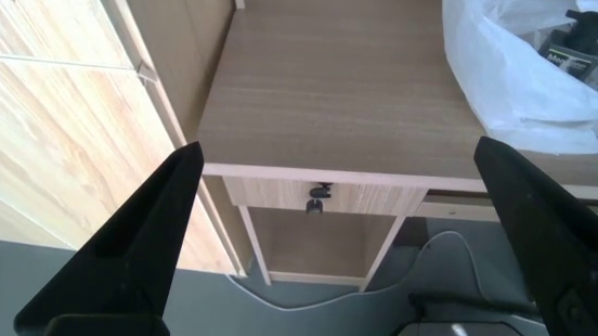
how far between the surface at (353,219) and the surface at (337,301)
Estimated: 24.1 cm.

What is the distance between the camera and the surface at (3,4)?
34.1 cm or so.

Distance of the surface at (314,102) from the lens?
Roughly 51.1 cm.

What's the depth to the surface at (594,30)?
About 41.0 cm from the camera.

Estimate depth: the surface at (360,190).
The depth is 51.0 cm.

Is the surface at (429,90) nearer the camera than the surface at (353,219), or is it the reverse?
Pretty sure it's the surface at (429,90).

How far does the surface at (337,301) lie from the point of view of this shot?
About 104.2 cm.

